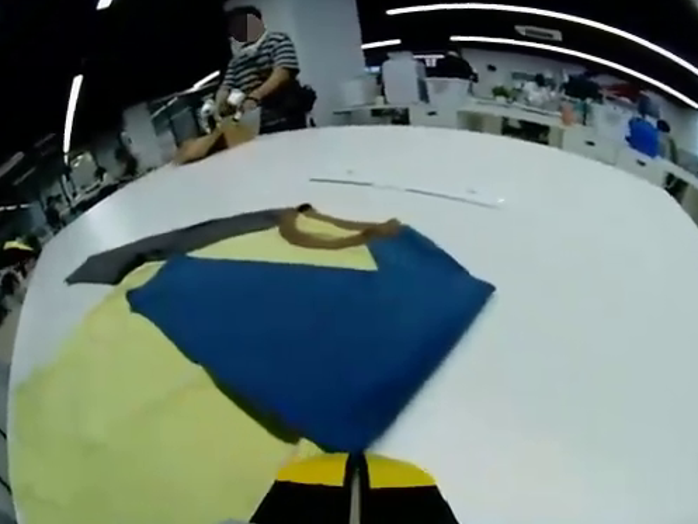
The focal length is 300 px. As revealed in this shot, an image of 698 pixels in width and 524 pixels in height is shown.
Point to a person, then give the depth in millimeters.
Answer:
(253, 73), 1282 millimeters

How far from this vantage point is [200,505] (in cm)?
9.2

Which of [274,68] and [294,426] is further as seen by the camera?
[274,68]

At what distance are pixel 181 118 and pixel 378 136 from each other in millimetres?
5490

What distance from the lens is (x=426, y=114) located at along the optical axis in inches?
79.27

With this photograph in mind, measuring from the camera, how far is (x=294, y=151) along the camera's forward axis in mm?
763

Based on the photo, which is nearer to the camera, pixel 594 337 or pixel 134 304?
pixel 594 337

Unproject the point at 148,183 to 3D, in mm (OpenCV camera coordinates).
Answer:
(-846, -378, 1039)

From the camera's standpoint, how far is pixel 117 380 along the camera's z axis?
0.540 ft

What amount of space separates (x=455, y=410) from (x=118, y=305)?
0.332 m

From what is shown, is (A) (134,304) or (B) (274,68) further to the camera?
(B) (274,68)

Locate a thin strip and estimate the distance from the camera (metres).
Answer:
(412,188), 0.389 metres

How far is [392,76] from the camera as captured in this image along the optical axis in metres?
2.029

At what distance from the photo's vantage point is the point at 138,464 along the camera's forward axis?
109 millimetres

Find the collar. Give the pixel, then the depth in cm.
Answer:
(334, 228), 30.1 cm

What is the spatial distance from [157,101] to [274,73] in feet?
15.452

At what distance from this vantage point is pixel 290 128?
148.5 centimetres

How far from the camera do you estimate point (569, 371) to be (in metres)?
0.132

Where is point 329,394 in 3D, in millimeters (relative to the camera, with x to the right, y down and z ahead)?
(-10, 66, 140)

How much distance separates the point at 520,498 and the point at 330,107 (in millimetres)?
2909
